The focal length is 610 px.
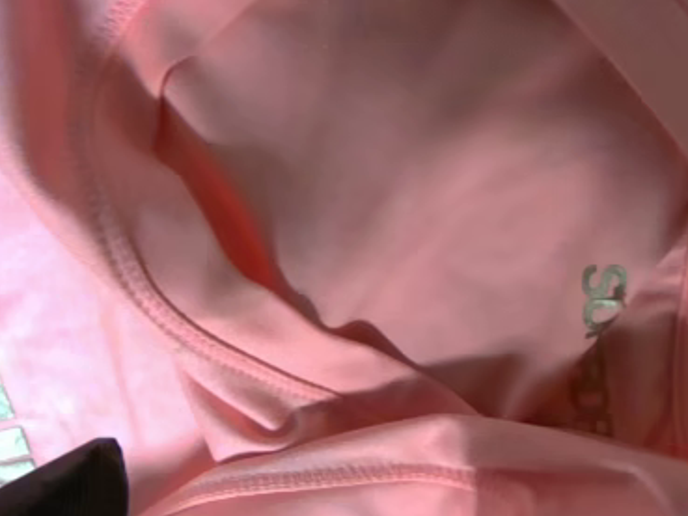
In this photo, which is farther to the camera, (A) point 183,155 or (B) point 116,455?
(A) point 183,155

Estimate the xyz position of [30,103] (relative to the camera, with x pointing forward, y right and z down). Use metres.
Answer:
(0.123, -0.059, -0.030)

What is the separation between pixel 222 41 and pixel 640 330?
0.10m

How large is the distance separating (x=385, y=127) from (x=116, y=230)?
5.8 cm

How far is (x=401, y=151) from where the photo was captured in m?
0.12

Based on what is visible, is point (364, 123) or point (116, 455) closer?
point (116, 455)

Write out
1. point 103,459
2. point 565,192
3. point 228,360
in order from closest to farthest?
point 103,459, point 565,192, point 228,360

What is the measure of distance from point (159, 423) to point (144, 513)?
2.1 cm

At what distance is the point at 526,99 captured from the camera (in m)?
0.11

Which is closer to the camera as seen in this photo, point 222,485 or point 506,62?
point 506,62

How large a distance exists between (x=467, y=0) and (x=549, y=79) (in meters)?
0.02

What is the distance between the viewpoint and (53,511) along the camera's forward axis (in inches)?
3.19

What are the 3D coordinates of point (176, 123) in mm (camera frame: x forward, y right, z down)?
(130, -34, -28)

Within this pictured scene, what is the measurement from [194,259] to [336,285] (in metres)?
0.03

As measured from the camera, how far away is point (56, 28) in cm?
12.4

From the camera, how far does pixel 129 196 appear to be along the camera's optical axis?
12.8cm

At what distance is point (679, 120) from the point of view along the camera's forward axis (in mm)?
102

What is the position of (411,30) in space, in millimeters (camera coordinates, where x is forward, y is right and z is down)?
(114, 13, -43)

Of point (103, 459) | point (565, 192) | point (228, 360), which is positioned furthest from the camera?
point (228, 360)

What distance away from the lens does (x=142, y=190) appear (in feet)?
0.42

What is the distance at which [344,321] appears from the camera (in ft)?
0.43

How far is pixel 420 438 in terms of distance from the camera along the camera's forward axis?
4.92 inches

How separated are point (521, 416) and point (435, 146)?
0.06 meters
